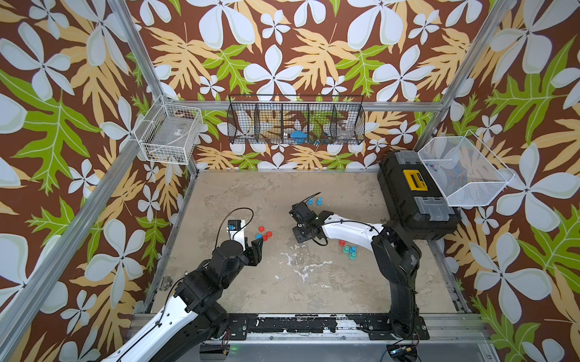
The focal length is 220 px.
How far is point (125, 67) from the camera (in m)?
0.74
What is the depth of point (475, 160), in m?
0.80
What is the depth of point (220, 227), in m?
0.52
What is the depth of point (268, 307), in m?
0.80
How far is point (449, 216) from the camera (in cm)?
83.3
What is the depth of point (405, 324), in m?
0.64
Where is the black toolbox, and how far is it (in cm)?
(416, 207), 86.2 cm
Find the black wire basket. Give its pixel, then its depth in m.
(283, 119), 0.990 m
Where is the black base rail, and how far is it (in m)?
(372, 327), 0.755 m
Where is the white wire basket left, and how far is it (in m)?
(169, 133), 0.870 m
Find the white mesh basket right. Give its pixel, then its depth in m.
(467, 176), 0.831 m
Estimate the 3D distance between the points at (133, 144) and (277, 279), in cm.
70.0
